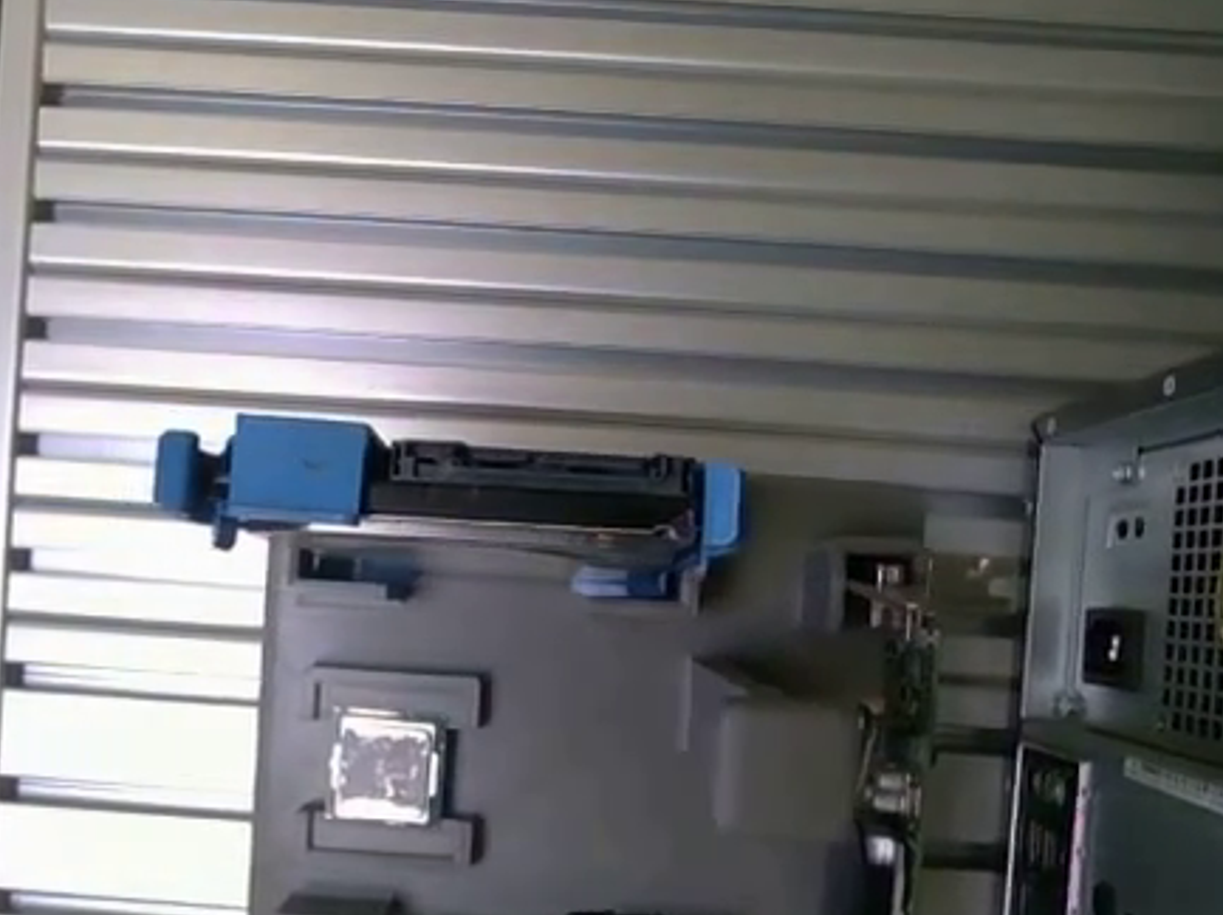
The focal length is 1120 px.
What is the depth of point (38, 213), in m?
0.381
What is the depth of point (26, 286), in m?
0.380
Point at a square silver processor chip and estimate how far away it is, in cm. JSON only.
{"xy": [388, 755], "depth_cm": 35.9}
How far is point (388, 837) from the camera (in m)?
0.363
